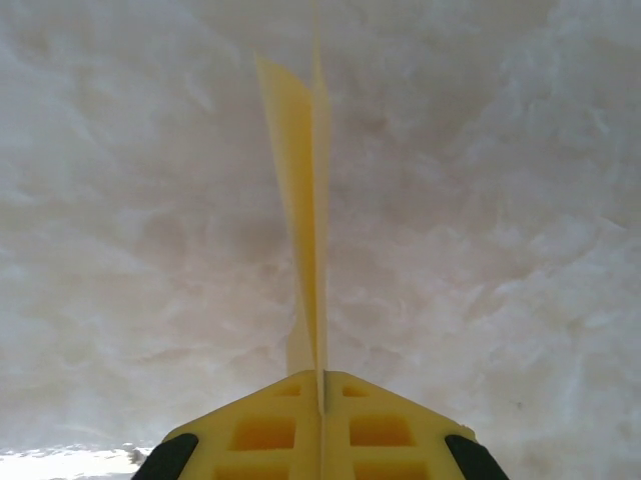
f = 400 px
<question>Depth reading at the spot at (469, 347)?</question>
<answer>approximately 21.7 centimeters</answer>
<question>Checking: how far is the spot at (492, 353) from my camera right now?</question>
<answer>approximately 22.1 centimeters</answer>
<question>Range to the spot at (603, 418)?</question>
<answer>approximately 24.1 centimeters</answer>
